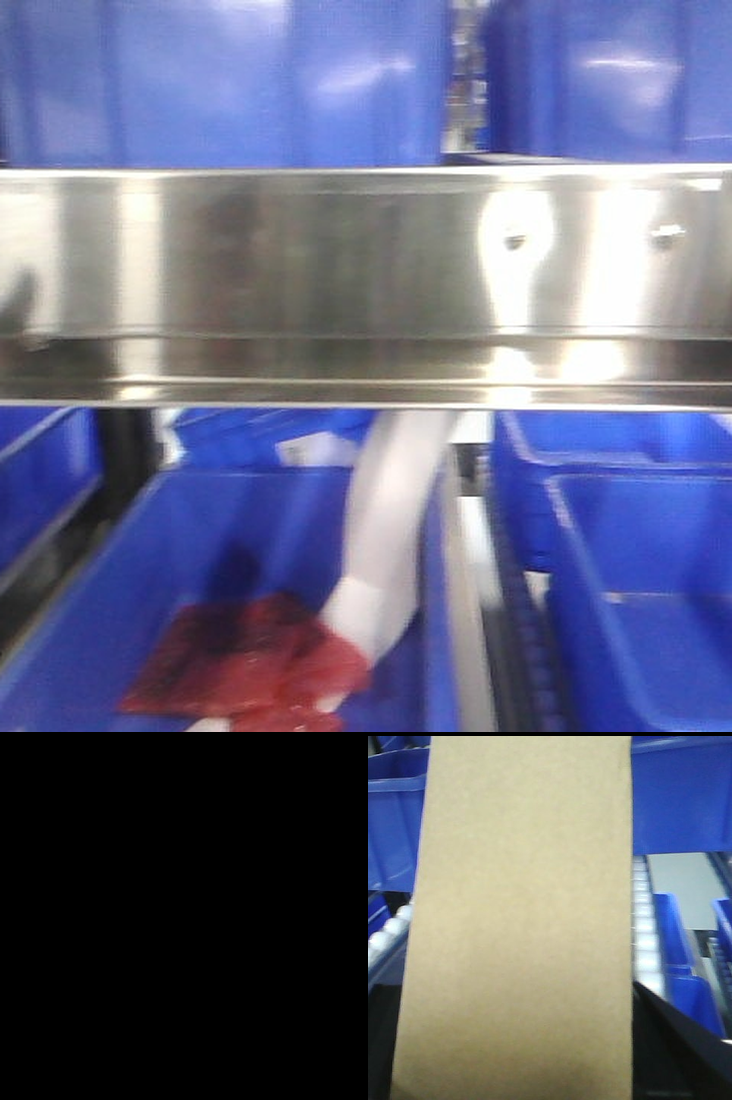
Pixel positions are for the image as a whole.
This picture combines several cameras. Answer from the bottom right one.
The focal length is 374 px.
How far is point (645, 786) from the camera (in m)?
0.541
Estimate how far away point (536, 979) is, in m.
0.081
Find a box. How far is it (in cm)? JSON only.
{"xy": [517, 926], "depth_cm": 8.3}
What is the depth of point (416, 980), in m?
0.084
